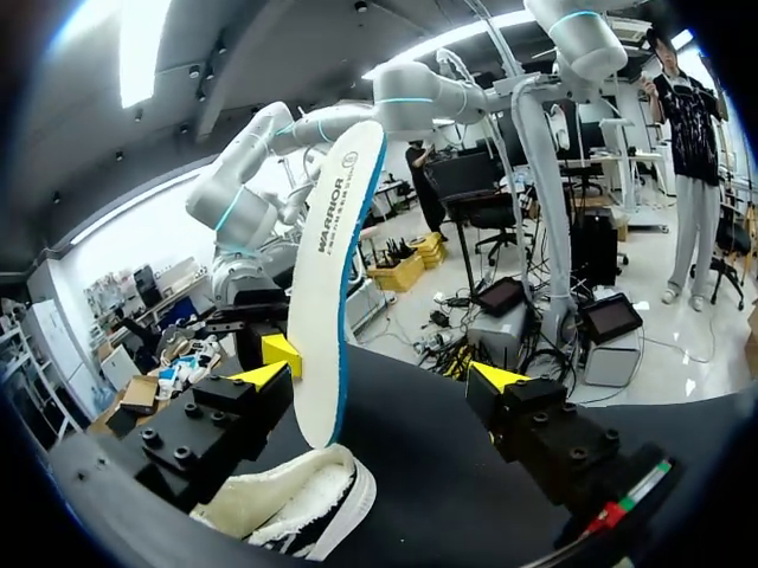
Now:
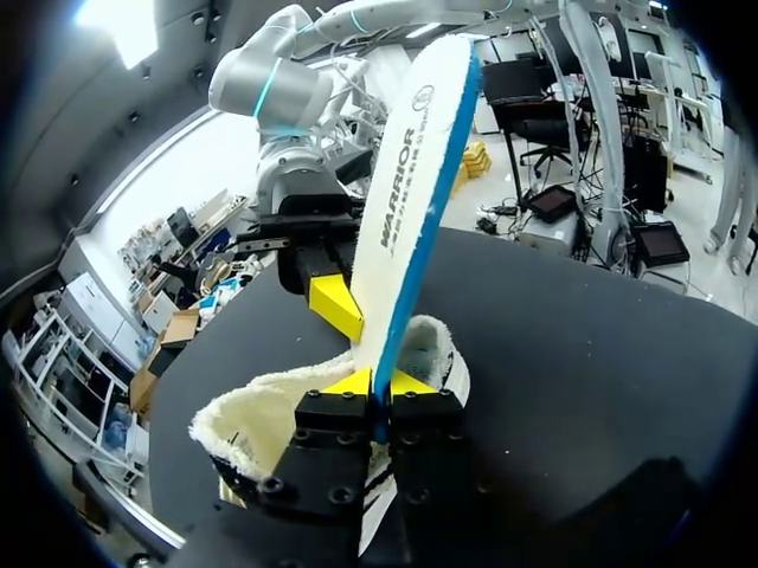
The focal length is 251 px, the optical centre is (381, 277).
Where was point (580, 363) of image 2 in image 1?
[469, 479]
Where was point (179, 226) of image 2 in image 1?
[144, 284]
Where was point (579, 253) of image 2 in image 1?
[529, 340]
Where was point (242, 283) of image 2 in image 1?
[200, 363]
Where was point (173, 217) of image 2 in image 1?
[140, 273]
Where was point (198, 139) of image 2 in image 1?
[173, 198]
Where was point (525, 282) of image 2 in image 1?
[432, 411]
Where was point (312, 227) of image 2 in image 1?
moved
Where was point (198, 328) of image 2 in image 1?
[157, 397]
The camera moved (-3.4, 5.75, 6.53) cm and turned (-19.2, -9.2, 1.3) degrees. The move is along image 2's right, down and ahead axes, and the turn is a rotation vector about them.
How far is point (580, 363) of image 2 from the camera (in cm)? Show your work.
Match in image 1: (469, 479)
Lens distortion: too large to triangulate
Depth by eye: about 13.2 cm
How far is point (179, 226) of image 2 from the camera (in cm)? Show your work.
Match in image 1: (144, 284)
Lens distortion: too large to triangulate
Depth by eye: about 306.2 cm
